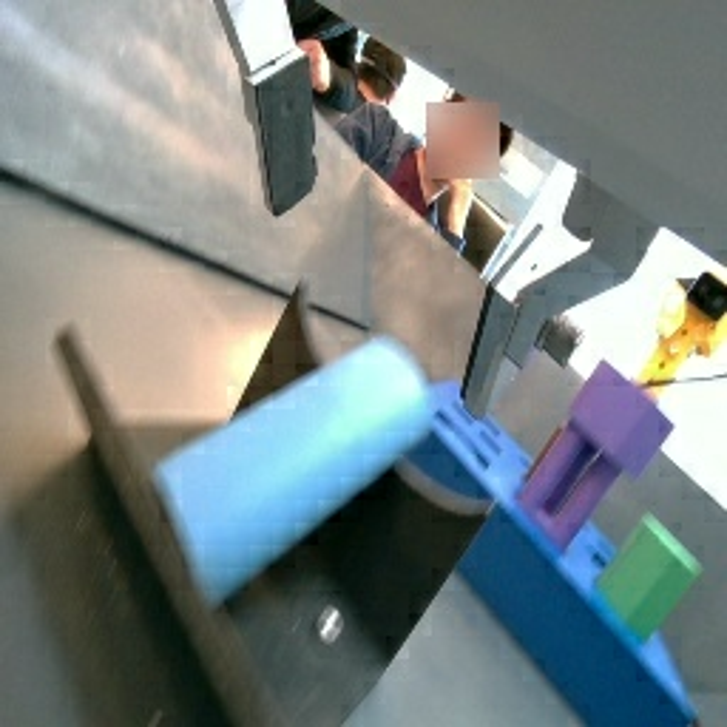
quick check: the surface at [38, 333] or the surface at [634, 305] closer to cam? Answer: the surface at [38, 333]
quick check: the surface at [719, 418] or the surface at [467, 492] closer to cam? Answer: the surface at [467, 492]
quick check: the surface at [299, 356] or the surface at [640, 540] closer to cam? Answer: the surface at [299, 356]
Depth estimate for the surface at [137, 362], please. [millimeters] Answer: 228 millimeters
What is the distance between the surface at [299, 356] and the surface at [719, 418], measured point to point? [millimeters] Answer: 2999 millimeters
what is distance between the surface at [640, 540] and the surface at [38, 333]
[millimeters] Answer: 365 millimeters
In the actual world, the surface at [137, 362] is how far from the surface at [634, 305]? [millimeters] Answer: 2534 millimeters
